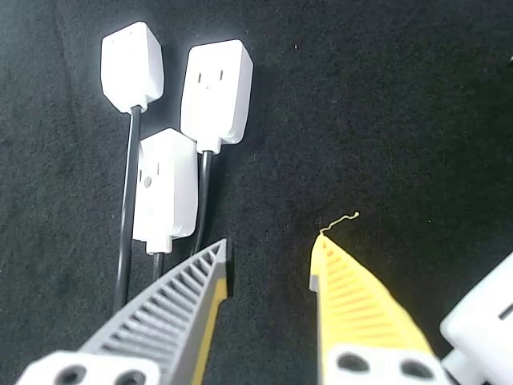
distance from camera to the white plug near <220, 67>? About 17.6 centimetres
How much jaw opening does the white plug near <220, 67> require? About 3.2 centimetres
